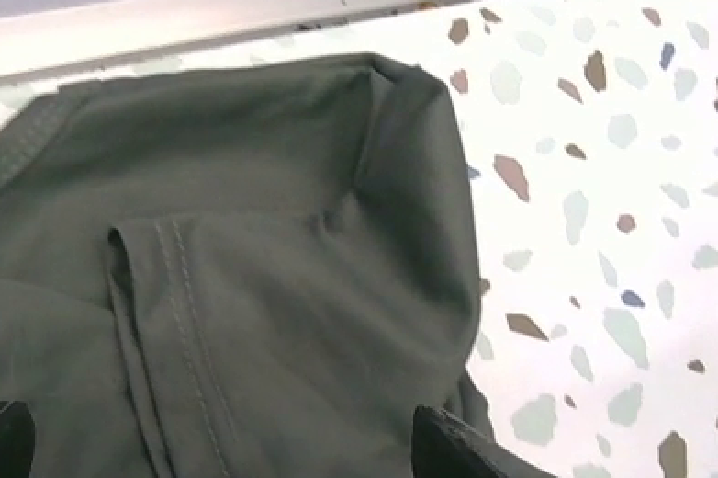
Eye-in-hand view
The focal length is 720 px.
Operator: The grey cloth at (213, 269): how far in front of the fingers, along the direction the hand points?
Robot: around 7 cm
